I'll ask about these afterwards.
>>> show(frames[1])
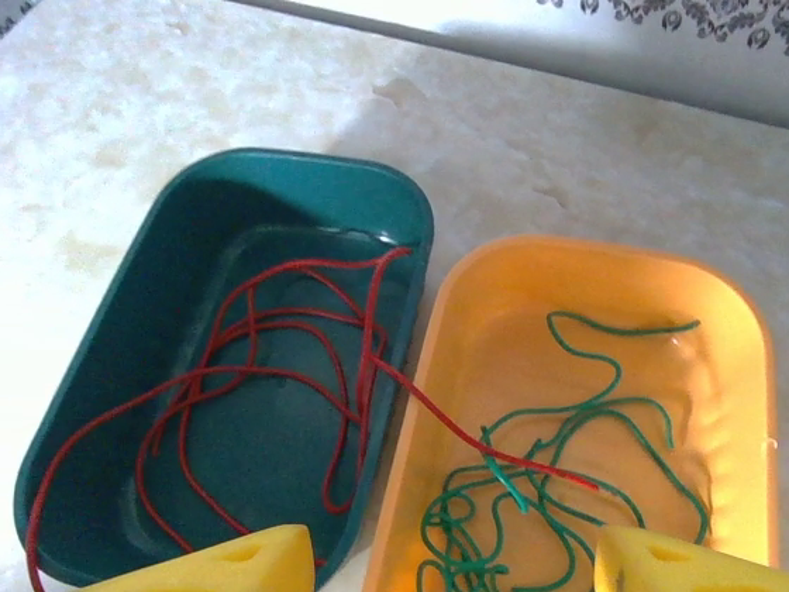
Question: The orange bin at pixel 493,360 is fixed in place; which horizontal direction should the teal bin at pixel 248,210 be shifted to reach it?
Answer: right

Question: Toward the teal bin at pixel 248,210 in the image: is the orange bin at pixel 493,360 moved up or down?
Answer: up

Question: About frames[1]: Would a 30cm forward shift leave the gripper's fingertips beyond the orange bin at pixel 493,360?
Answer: yes

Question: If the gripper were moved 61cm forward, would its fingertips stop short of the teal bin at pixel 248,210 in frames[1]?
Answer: no

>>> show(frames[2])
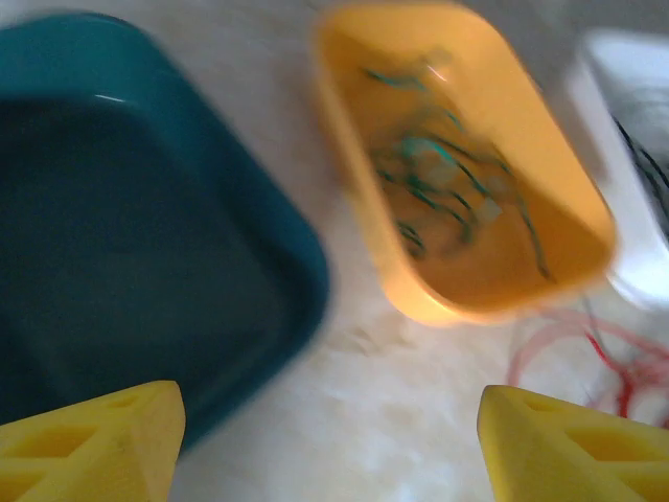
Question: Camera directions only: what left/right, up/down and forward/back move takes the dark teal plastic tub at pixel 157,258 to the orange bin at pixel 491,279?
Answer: 22.9cm right, 1.6cm down, 4.9cm forward

